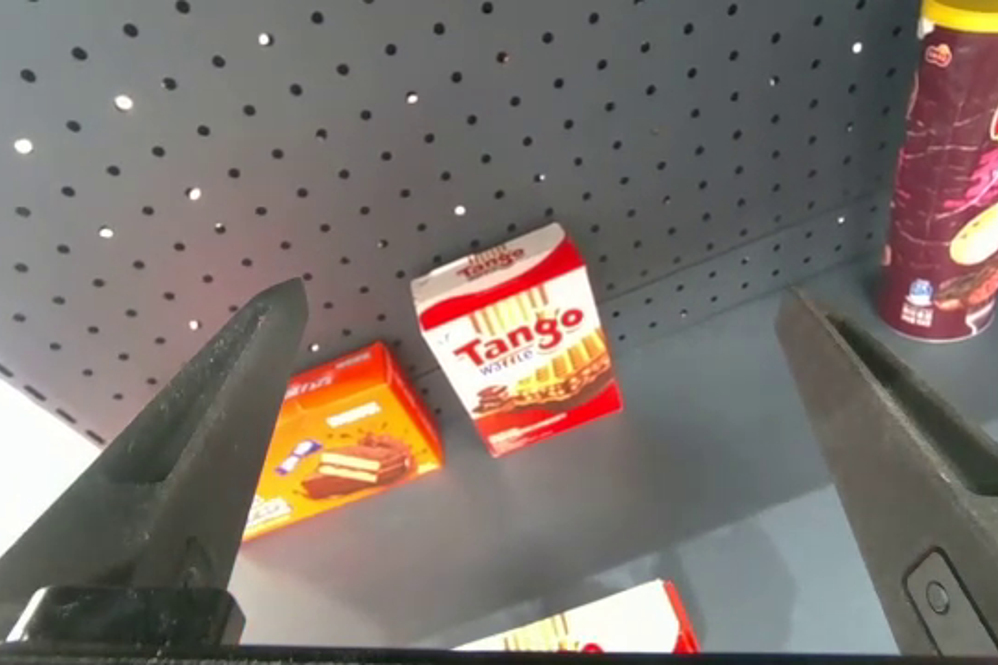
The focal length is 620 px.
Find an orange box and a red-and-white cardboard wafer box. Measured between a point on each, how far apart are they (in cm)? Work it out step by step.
Orange box: pixel (355, 440), depth ≈ 35.7 cm
Red-and-white cardboard wafer box: pixel (512, 329), depth ≈ 32.0 cm
Gap across the image ≈ 11.1 cm
Depth gap = 35.7 − 32.0 = 3.7 cm
Distance = √(gap across the image² + depth gap²) = √(11.1² + 3.7²) = 11.7 cm
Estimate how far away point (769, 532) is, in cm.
32.9
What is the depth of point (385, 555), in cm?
37.7
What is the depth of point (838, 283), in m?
0.43
